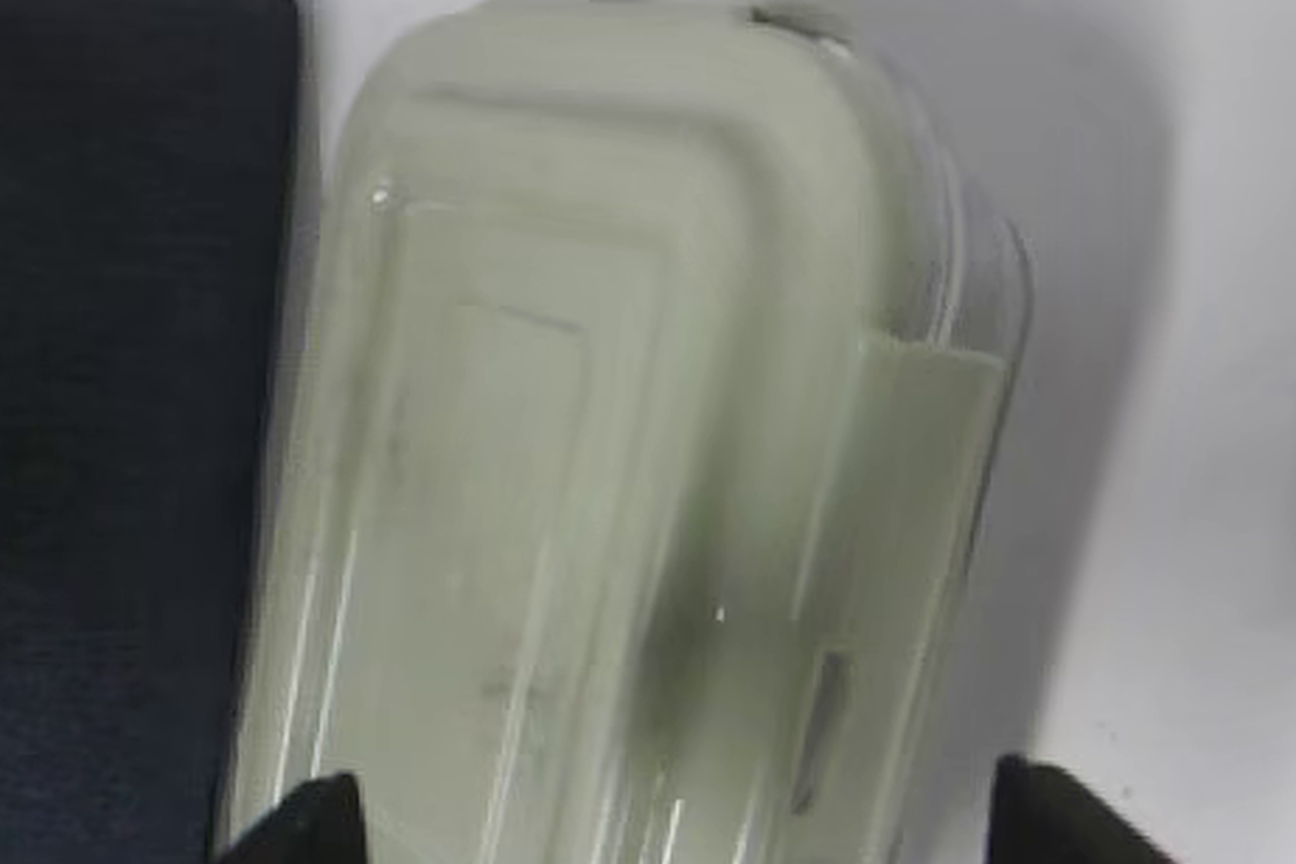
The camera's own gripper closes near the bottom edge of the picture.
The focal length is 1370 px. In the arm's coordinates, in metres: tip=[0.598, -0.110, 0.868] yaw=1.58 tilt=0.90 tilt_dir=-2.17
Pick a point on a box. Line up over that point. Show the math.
Box: at (596, 565)
Where the gripper would land: (1130, 777)
Error right in the picture ≈ -0.036 m
Error up in the picture ≈ 0.027 m
Picture right, in the arm's axes = (cos(yaw), sin(yaw)) = (cos(1.58), sin(1.58)) = (-0.009, 1.000)
Picture up, in the arm's axes = (-sin(yaw), cos(yaw)) = (-1.000, -0.009)
Move = error right · picture right + error up · picture up = -0.036 · (-0.009, 1.000) + 0.027 · (-1.000, -0.009) = (-0.027, -0.036) m
Target = tip + move = (0.598, -0.110) + (-0.027, -0.036) = (0.571, -0.146) m
Length of the move = √((-0.027)² + (-0.036)²) = 0.045 m
Lined up already (within 0.02 m)? 0.045 ≥ 0.02, so no
